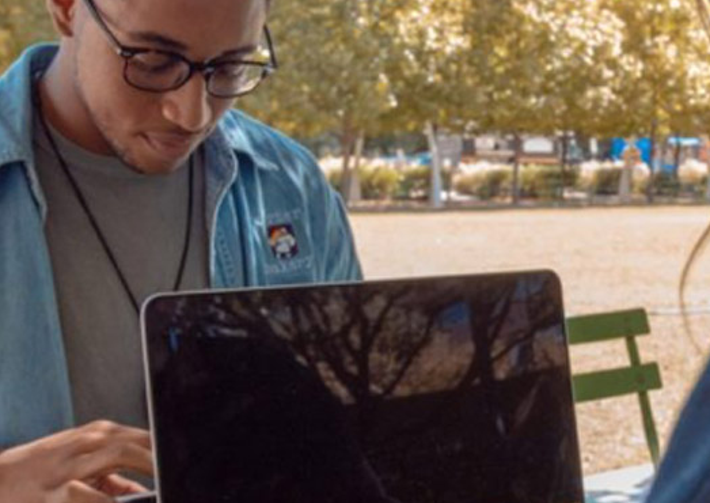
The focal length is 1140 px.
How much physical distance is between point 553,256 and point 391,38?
7965 millimetres

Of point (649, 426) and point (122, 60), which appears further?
point (649, 426)

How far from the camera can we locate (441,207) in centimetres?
2367

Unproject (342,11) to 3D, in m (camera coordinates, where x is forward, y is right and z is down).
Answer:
(19.05, -0.20, -3.97)

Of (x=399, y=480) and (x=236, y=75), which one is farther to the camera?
(x=236, y=75)

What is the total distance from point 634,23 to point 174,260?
2479 cm

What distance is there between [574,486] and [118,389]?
2.67 ft

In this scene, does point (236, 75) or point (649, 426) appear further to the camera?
point (649, 426)

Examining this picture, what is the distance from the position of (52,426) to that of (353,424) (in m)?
0.70

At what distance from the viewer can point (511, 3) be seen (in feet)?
75.3

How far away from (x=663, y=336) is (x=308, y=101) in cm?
1183

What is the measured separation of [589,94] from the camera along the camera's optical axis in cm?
2429

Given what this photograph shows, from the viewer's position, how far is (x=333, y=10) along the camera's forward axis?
62.1 ft

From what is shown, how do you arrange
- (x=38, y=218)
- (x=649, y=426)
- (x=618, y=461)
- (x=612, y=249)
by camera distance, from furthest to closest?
(x=612, y=249) → (x=618, y=461) → (x=649, y=426) → (x=38, y=218)

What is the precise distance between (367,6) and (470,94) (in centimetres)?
378

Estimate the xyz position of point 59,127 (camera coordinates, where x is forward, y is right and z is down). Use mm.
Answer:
(1961, -501, -210)

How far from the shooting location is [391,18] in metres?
20.0

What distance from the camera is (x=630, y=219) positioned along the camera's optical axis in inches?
793

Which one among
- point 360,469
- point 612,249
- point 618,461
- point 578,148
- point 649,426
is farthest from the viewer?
point 578,148

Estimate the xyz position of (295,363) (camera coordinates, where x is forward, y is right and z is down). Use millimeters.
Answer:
(1167, -61, 114)

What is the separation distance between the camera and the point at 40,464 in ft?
4.70

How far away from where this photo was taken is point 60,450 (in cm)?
143

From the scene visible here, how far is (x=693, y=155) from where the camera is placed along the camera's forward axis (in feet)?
104
